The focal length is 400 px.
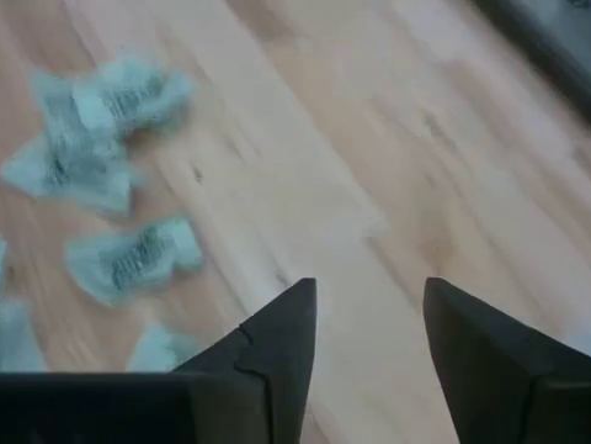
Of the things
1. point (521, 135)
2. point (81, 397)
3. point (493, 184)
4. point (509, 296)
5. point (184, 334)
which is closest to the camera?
point (81, 397)

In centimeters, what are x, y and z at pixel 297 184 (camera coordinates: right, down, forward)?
(0.2, -2.2, 23.3)

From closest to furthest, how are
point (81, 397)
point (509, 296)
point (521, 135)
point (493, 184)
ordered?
point (81, 397) < point (509, 296) < point (493, 184) < point (521, 135)

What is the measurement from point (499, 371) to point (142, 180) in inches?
7.62

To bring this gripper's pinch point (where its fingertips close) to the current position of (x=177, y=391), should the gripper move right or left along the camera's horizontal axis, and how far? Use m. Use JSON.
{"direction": "left", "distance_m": 0.031}

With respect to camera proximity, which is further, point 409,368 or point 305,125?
point 305,125

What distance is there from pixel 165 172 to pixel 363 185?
0.11m

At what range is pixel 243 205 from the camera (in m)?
0.22

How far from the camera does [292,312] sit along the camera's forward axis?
82 mm

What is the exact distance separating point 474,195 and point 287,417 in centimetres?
22.8

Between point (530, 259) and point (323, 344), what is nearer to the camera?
point (323, 344)

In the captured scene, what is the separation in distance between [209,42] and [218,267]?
15.5cm

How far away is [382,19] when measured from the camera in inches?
12.64

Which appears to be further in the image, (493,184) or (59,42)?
(493,184)

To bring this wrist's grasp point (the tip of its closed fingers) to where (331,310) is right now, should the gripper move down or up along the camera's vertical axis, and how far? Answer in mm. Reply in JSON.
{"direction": "down", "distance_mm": 26}

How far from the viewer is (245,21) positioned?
28.6 cm

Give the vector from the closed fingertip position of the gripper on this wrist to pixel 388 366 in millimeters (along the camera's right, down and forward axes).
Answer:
(26, 54, 90)

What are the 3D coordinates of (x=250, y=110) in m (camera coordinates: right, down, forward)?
(-0.027, -0.068, 0.250)

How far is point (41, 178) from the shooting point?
0.20 m

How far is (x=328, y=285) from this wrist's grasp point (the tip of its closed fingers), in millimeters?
103

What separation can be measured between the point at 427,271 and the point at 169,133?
166 millimetres

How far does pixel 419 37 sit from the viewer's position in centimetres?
31.9

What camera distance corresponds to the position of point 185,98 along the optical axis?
0.785 feet

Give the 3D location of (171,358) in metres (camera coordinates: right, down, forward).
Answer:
(-0.052, 0.058, 0.175)

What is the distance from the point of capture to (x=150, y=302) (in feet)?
0.62

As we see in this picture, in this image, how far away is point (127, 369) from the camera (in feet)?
0.57

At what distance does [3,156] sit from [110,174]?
51 mm
